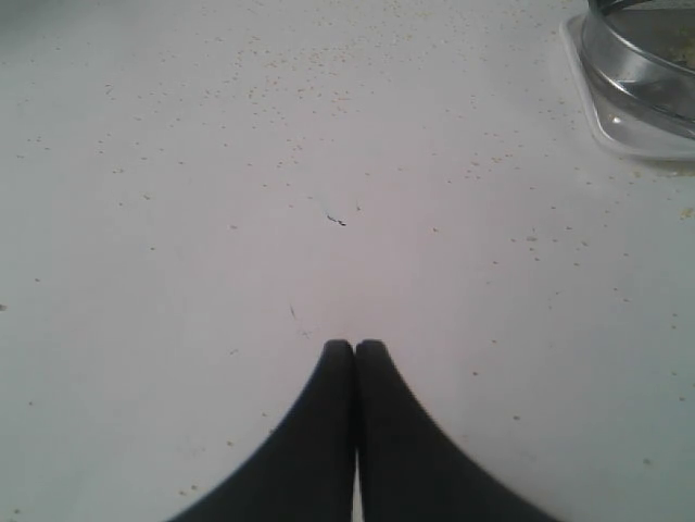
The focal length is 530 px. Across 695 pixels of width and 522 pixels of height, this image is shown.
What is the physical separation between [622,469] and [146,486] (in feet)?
0.633

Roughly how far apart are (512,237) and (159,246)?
0.205 metres

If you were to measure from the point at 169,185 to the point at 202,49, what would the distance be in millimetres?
188

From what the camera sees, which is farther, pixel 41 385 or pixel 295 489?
pixel 41 385

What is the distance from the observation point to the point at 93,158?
0.382 m

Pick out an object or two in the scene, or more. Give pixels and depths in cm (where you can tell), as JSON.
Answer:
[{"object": "sieve", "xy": [652, 49]}, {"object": "tray", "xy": [608, 121], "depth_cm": 36.4}]

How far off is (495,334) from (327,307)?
85 mm

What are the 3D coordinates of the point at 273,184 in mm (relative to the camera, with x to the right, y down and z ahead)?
(-47, -34, 350)

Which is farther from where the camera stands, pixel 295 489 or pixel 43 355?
pixel 43 355

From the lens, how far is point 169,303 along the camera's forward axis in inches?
11.27

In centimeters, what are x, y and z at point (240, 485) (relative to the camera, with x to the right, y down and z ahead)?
(-1.3, 3.1, 6.6)

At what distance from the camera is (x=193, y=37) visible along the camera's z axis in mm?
503

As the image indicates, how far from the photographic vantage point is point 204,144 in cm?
38.6

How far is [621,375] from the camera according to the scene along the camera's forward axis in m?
0.242

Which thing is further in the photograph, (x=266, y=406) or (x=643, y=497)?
(x=266, y=406)

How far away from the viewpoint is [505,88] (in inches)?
16.04

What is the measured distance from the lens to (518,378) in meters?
0.244

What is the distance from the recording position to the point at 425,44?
18.26 inches
